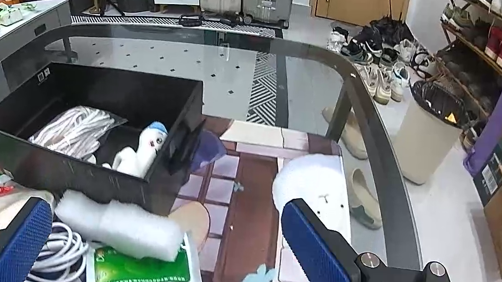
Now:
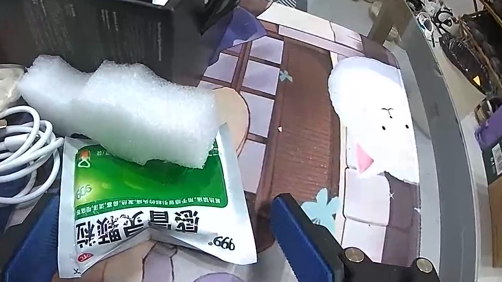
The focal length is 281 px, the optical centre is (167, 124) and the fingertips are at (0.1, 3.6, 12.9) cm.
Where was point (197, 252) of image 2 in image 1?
out of view
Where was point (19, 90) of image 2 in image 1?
[56, 214]
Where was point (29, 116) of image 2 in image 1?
[63, 229]
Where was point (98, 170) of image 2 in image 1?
[109, 262]
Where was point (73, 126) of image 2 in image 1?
[94, 237]
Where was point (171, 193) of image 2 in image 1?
[154, 275]
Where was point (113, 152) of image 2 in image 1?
[119, 251]
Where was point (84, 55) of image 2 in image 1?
[99, 194]
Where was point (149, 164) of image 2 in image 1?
[141, 259]
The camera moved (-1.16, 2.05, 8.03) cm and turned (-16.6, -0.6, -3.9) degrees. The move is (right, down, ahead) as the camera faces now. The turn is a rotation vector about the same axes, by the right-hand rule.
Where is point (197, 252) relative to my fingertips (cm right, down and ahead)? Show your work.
Same point in image 1: out of view, so can't triangulate
Estimated depth ≈ 11.1 cm
Right of the camera ≈ 1.3 cm
Down from the camera ≈ 5.5 cm
Offset = (right, down, depth) - fingertips = (1.3, 5.5, 11.1) - (0.1, 3.6, 12.9) = (1.2, 1.9, -1.8) cm
Between the fingers? maybe
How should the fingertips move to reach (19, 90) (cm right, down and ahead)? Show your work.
Same point in image 1: (56, 214)
Lens distortion: large, but it mostly cancels out here
With the camera's turn undone = (56, 214) rotated by (16.6, 0.6, 3.9) degrees = (61, 122)
Parallax in x = 61 - 19 = 42 px
Pixels from centre = 61 - 167 = -106 px
Depth = (focal length · move right - pixels from centre · move ahead) / parallax = (281 · (-1.16) - (-106) · 8.03) / 42 = (-325.96 - (-851.18)) / 42 = 525.22 / 42 = 12.5 cm
Right of the camera ≈ -7.4 cm
Down from the camera ≈ -1.7 cm
Offset = (right, down, depth) - fingertips = (-7.4, -1.7, 12.5) - (0.1, 3.6, 12.9) = (-7.5, -5.3, -0.4) cm
Between the fingers? no
